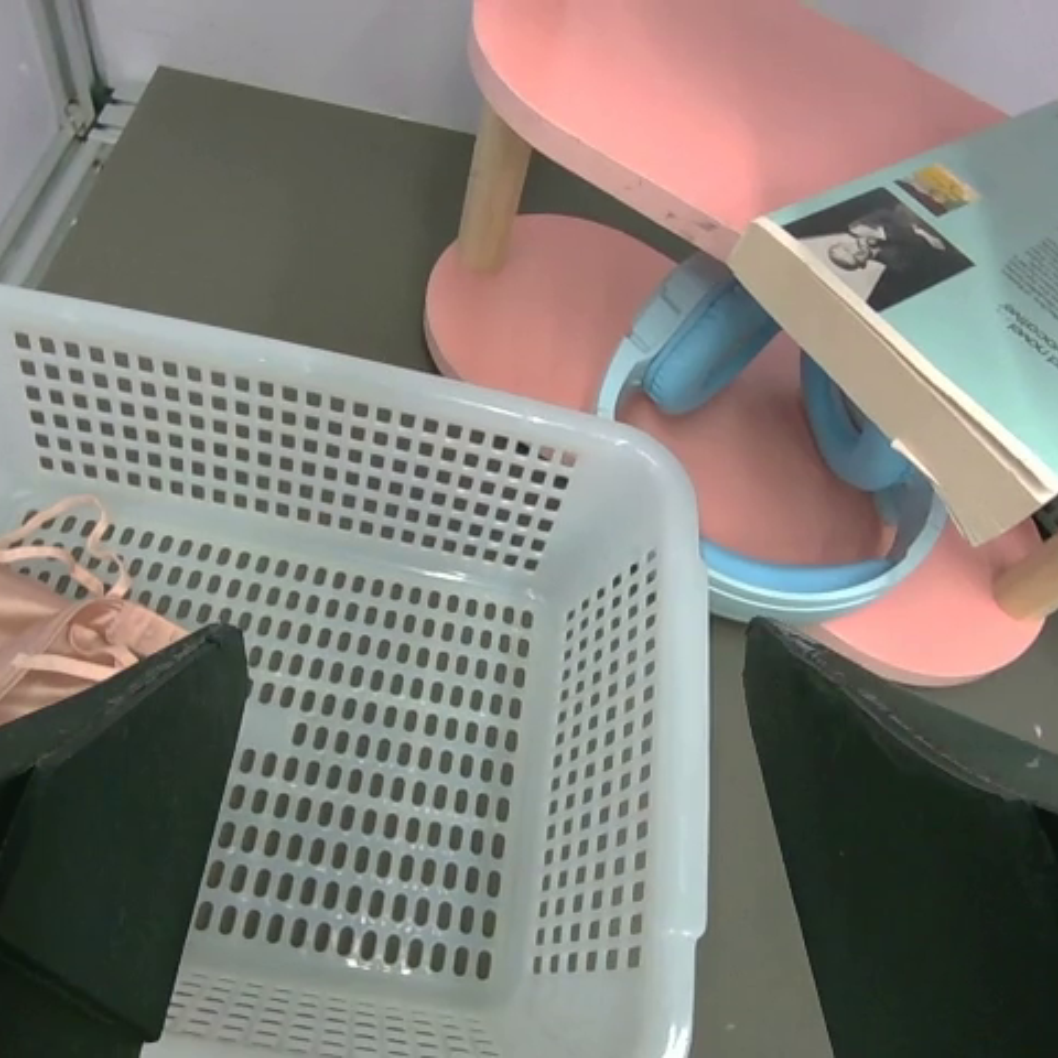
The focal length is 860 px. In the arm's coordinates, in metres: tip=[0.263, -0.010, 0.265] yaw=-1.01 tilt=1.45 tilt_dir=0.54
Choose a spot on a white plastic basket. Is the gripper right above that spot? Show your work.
White plastic basket: pixel (461, 858)
Going straight down, the gripper lands at: (386, 898)
Gap right in the picture ≈ 0.031 m
Gap up in the picture ≈ 0.017 m
Picture right, in the arm's axes = (cos(yaw), sin(yaw)) = (cos(-1.01), sin(-1.01)) = (0.532, -0.847)
Picture up, in the arm's axes = (-sin(yaw), cos(yaw)) = (0.847, 0.532)
Move = gap right × picture right + gap up × picture up = 0.031 × (0.532, -0.847) + 0.017 × (0.847, 0.532) = (0.031, -0.017) m
Target = tip + move = (0.263, -0.010) + (0.031, -0.017) = (0.294, -0.027) m
Length of the move = √(0.031² + (-0.017)²) = 0.035 m
Lined up (within 0.02 m)? 0.035 ≥ 0.02, so no
